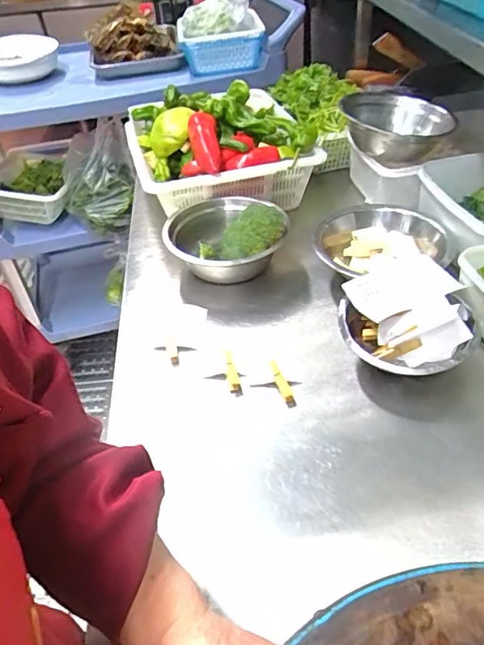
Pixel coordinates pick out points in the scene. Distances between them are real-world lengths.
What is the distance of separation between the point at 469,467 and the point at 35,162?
5.016 feet

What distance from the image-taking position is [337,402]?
549 millimetres

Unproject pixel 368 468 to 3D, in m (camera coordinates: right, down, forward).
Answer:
(0.126, 0.145, 0.500)

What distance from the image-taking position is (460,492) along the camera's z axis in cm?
47.5

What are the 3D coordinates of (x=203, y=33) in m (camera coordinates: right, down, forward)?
(-0.101, -0.762, 1.322)

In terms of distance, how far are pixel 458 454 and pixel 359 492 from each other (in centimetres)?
11.3

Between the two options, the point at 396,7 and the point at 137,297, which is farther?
the point at 396,7

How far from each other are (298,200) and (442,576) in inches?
24.87

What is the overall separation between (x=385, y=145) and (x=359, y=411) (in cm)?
42.8

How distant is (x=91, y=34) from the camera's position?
1367 millimetres

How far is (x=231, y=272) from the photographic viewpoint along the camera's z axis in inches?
27.03

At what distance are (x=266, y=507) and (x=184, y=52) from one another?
124.8 centimetres

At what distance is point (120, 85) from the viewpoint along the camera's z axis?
51.56 inches

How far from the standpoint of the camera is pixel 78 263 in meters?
1.761

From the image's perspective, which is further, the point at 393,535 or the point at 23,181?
the point at 23,181

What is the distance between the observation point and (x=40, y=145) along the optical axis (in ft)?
5.392

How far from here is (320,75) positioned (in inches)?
41.73

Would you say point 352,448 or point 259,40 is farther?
point 259,40

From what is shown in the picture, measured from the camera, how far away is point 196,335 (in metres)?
0.641

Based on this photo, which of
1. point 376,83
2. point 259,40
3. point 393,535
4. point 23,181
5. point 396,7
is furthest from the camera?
point 23,181

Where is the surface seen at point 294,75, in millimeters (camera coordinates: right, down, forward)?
(110, -520, 1055)

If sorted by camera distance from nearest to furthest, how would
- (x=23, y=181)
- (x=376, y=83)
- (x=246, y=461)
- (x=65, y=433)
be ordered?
(x=65, y=433)
(x=246, y=461)
(x=376, y=83)
(x=23, y=181)

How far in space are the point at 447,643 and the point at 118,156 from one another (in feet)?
4.330
